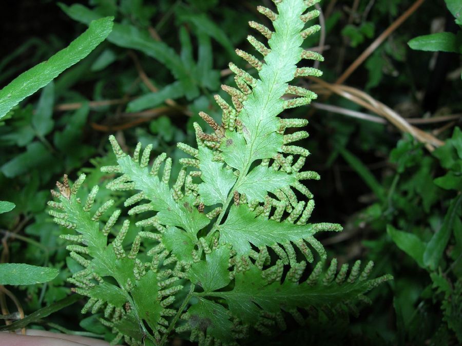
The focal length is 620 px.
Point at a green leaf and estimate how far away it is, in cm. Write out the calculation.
Pixel: (284, 294)
Edges: (211, 294), (388, 279)
Apparent size = sqrt((388 - 211)^2 + (294 - 279)^2) = 178 px
Real size: about 3.4 cm
Depth = focal length * real size / apparent size = 620 * 3.4 / 178 = 11.8 cm
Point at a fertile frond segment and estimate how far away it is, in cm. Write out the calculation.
Pixel: (115, 264)
Edges: (59, 183), (159, 338)
Apparent size = sqrt((159 - 59)^2 + (338 - 183)^2) = 184 px
Real size: about 3.7 cm
Depth = focal length * real size / apparent size = 620 * 3.7 / 184 = 12.5 cm
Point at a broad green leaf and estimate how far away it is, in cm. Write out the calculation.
Pixel: (258, 231)
Edges: (218, 228), (313, 233)
Apparent size = sqrt((313 - 218)^2 + (233 - 228)^2) = 95 px
Real size: about 1.8 cm
Depth = focal length * real size / apparent size = 620 * 1.8 / 95 = 11.7 cm
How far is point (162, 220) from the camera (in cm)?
12.0
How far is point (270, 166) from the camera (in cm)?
12.2
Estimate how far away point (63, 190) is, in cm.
12.1
